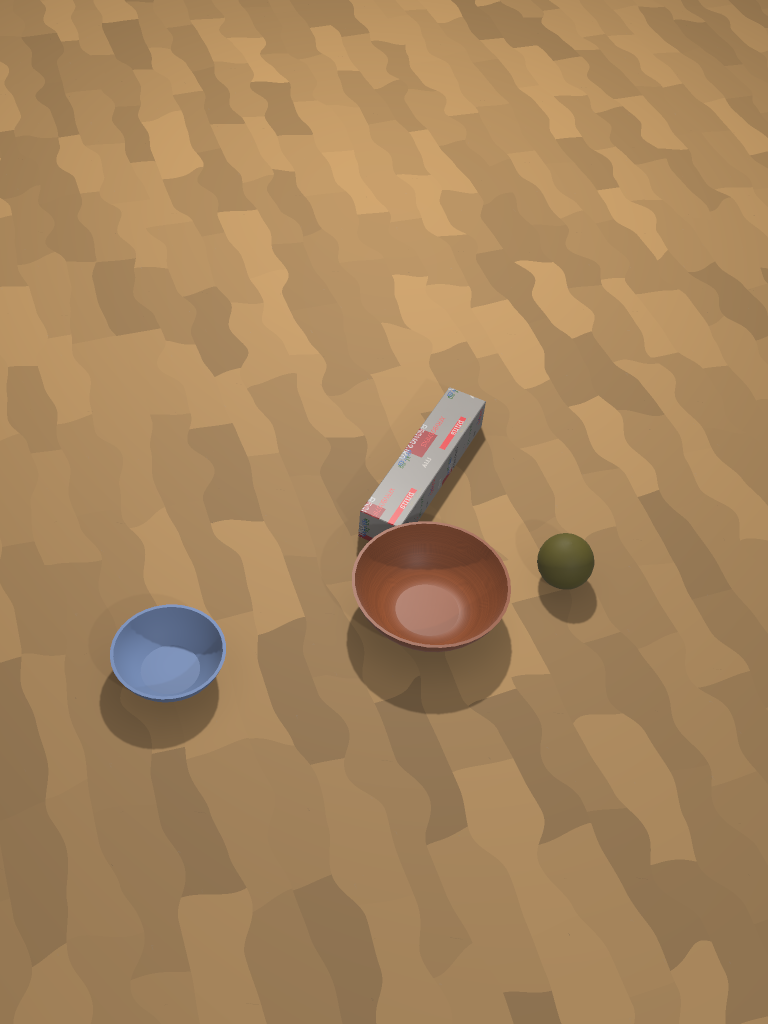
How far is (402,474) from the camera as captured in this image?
4.196ft

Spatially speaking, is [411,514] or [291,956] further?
[411,514]

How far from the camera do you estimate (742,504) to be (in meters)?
1.34

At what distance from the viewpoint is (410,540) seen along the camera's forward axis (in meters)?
1.23

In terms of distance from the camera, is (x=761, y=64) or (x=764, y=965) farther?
(x=761, y=64)

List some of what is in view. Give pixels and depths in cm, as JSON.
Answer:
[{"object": "box", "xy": [423, 464], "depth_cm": 129.0}, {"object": "bowl", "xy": [431, 586], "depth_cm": 123.0}]

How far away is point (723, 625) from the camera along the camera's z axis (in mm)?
1227

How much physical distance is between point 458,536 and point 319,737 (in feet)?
0.82

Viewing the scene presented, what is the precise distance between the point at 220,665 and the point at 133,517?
0.761ft

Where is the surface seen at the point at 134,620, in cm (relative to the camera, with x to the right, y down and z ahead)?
(-23.2, 10.1, 114.4)

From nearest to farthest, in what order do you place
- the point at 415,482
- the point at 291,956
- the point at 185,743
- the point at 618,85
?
1. the point at 291,956
2. the point at 185,743
3. the point at 415,482
4. the point at 618,85

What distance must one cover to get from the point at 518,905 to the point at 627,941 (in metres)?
0.09

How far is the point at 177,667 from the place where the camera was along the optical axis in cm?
114.7

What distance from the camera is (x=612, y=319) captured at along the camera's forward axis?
153.4 cm

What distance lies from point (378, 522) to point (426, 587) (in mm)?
82

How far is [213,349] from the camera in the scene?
1448 millimetres

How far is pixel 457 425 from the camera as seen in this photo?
133.2cm

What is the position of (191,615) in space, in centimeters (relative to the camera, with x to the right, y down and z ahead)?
(-18.1, 9.7, 115.7)
